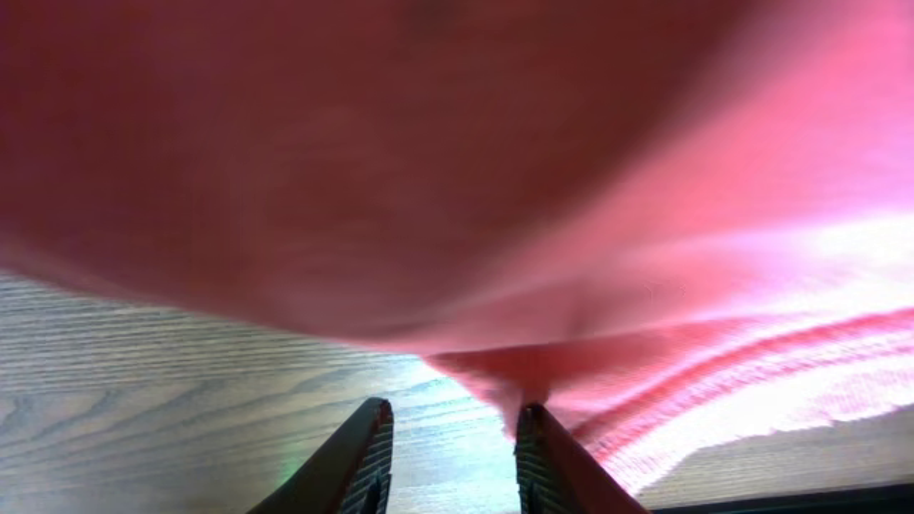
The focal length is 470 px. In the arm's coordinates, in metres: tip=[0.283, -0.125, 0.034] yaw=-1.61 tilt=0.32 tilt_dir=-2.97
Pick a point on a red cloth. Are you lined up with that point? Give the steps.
Red cloth: at (569, 197)
Spot straight below the gripper: (445, 268)
Gap right in the image ≈ 0.031 m
Gap up in the image ≈ 0.022 m
Image right, in the arm's axes = (cos(yaw), sin(yaw)) = (cos(-1.61), sin(-1.61)) = (-0.039, -0.999)
Image up, in the arm's axes = (-sin(yaw), cos(yaw)) = (0.999, -0.039)
Move = gap right × image right + gap up × image up = 0.031 × (-0.039, -0.999) + 0.022 × (0.999, -0.039) = (0.021, -0.032) m
Goal = tip + move = (0.283, -0.125) + (0.021, -0.032) = (0.304, -0.157) m
Length of the move = √(0.021² + (-0.032)²) = 0.038 m
Lined up (within 0.02 m)? 0.038 ≥ 0.02, so no
